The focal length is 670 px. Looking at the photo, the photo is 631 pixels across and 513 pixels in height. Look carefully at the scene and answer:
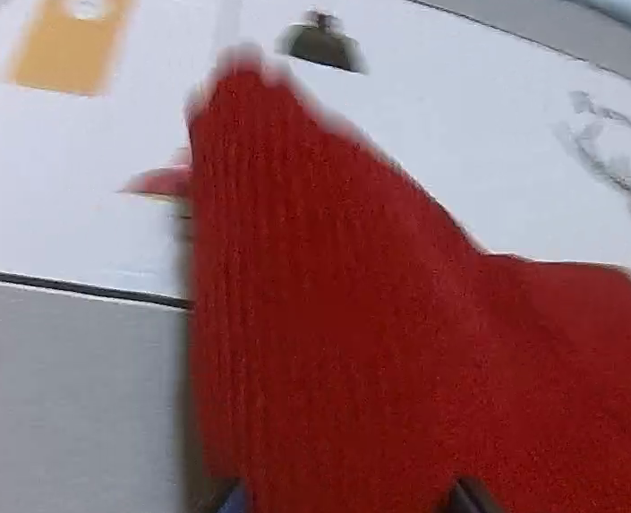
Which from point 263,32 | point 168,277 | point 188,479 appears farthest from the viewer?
point 263,32

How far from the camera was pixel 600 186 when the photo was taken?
0.504 m

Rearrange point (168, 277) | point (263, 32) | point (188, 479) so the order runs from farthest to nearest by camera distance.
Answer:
point (263, 32), point (168, 277), point (188, 479)

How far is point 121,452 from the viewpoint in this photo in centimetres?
28.5

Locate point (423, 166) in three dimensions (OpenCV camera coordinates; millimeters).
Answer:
(72, -62, 447)

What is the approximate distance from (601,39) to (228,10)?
413 mm

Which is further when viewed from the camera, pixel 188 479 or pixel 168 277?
pixel 168 277

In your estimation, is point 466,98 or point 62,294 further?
point 466,98

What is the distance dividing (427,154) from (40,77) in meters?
0.260

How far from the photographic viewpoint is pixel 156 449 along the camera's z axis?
0.290 meters

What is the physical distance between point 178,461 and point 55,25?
11.77 inches

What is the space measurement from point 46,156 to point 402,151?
0.751 feet

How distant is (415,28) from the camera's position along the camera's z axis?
1.761 feet

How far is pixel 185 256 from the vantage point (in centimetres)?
34.9

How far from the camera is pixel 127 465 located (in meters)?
0.283

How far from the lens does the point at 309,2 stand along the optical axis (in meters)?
0.510

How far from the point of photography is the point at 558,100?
1.809ft

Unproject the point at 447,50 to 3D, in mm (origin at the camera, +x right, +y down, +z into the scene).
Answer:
(106, -173, 533)

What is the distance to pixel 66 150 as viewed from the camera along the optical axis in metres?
0.361

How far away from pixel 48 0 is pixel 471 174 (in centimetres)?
32.2

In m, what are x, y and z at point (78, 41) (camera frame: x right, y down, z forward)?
(-0.157, -0.144, 0.409)

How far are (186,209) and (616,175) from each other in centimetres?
35.8

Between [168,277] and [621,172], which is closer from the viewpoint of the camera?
[168,277]
